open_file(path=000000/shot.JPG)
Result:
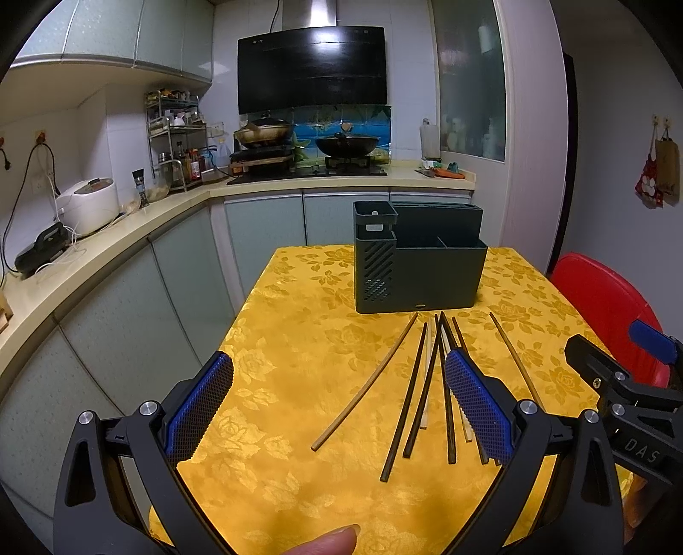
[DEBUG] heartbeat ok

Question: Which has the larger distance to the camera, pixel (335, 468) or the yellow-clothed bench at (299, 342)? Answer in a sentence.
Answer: The yellow-clothed bench at (299, 342) is deeper.

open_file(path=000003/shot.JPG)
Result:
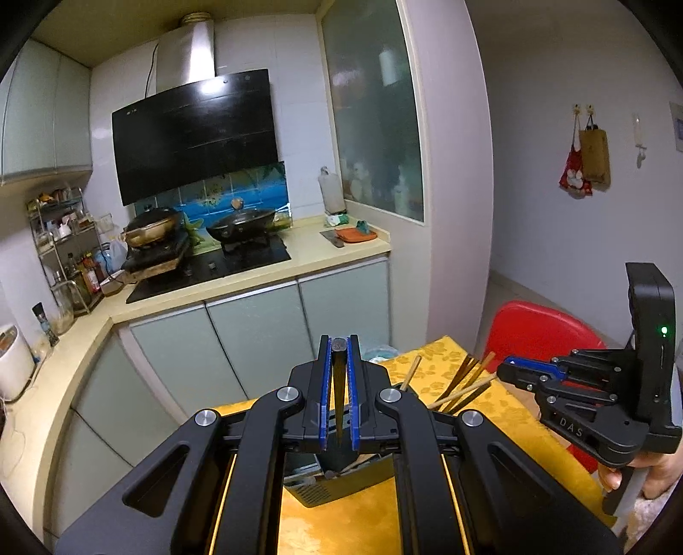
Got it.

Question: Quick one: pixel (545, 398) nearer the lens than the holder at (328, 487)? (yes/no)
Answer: Yes

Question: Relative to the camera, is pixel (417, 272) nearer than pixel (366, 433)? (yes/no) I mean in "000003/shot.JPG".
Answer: No

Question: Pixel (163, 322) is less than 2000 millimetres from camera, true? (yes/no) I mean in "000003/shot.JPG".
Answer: Yes

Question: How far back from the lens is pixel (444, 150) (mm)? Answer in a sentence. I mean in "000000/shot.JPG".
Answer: It's 1297 millimetres away.

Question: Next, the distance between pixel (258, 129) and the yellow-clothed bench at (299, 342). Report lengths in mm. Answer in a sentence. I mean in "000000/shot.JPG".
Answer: The distance is about 1096 millimetres.

